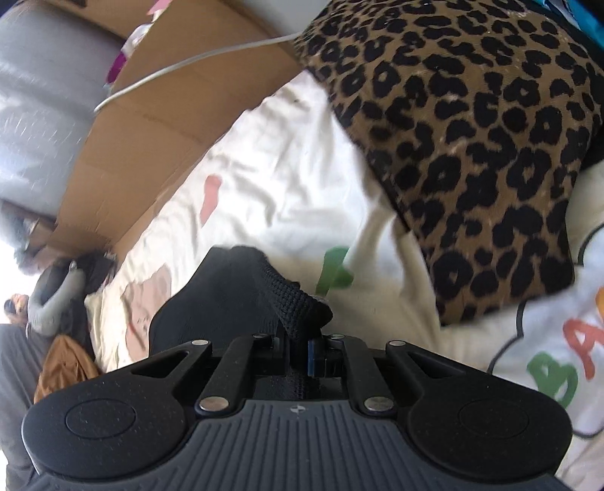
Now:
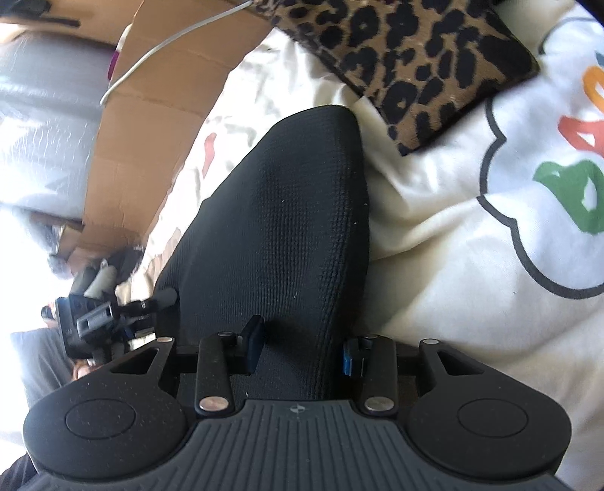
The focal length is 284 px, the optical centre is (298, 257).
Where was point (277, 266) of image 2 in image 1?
hidden
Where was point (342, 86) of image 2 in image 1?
[395, 217]
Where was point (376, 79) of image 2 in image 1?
[434, 235]
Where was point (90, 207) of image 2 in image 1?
[65, 209]
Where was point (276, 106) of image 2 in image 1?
[302, 184]
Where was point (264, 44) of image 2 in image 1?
[291, 90]
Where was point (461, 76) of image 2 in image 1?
[515, 286]
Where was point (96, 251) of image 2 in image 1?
[65, 250]
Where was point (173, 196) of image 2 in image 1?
[162, 227]
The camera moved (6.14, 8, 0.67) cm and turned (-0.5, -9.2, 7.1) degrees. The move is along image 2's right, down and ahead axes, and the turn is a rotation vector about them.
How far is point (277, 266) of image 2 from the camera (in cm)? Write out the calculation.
In image 1: hidden, so can't triangulate
Estimated depth ~ 12.9 cm
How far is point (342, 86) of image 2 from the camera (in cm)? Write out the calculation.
In image 1: (395, 217)
Lens distortion: too large to triangulate
Estimated depth ~ 17.0 cm
